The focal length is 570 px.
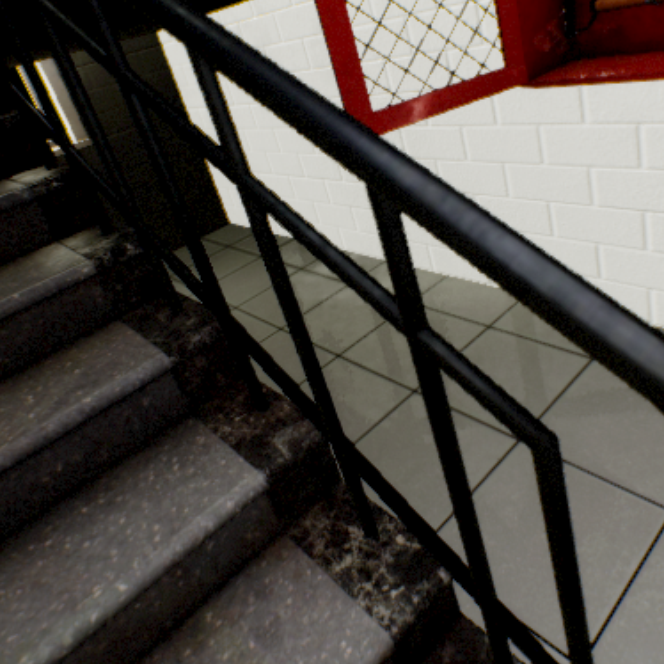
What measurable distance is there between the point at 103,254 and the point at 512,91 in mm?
1628

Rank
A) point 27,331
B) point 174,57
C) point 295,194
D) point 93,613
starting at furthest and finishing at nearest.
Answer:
point 174,57 > point 295,194 > point 27,331 > point 93,613

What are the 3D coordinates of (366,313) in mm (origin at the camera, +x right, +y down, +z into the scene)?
(190, -109, 2965)

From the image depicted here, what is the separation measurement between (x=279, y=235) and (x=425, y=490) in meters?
2.81

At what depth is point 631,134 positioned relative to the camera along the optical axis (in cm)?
183

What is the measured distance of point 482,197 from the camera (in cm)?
254

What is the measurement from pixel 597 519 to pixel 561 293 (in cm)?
142

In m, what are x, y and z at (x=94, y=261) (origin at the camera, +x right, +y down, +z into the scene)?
(-0.57, -0.18, 1.44)

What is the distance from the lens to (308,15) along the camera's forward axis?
2768mm

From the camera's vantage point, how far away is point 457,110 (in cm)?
237

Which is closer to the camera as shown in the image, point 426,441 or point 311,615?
point 311,615

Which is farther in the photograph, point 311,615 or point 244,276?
point 244,276

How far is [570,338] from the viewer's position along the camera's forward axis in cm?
46

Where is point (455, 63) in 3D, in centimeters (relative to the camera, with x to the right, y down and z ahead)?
(53, -114, 223)

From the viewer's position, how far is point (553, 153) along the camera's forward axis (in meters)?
2.12

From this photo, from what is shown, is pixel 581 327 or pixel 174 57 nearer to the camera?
pixel 581 327

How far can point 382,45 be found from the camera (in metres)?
2.49

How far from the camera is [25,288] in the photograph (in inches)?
54.4

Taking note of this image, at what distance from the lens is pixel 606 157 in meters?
1.96

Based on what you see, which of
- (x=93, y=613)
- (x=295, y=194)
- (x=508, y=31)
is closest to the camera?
(x=93, y=613)

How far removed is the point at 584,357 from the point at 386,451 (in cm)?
86

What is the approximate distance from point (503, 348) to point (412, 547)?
142cm

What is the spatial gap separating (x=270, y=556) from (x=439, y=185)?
0.93 metres
